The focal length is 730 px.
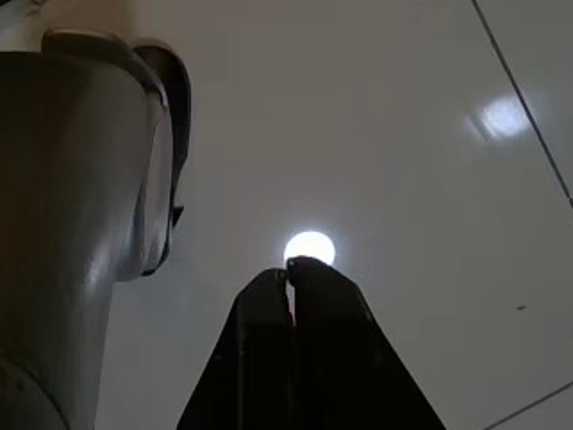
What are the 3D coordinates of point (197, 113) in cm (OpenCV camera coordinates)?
(-7.7, -8.8, 61.7)

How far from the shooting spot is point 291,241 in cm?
65.7

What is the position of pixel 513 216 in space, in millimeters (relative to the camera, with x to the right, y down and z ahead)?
(205, 0, 681)

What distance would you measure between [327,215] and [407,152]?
0.090 metres

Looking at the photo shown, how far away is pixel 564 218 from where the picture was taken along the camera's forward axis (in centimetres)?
68.7

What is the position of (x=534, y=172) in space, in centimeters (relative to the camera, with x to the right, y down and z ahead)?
(22.3, -4.0, 67.2)

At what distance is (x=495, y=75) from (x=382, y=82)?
0.100 m

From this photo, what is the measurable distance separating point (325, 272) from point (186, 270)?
0.571 metres

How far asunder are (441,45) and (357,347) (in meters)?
0.585

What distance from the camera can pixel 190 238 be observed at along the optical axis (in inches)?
25.49

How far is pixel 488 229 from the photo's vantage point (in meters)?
0.681

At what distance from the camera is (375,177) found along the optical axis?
65.4 cm

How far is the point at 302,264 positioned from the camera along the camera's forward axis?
0.096 metres

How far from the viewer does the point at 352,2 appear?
0.608 metres

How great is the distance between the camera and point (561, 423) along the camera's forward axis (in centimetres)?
74.0

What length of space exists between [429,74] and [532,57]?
9.2 cm

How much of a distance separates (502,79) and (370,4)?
0.136 metres

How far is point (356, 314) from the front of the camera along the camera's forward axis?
0.281ft
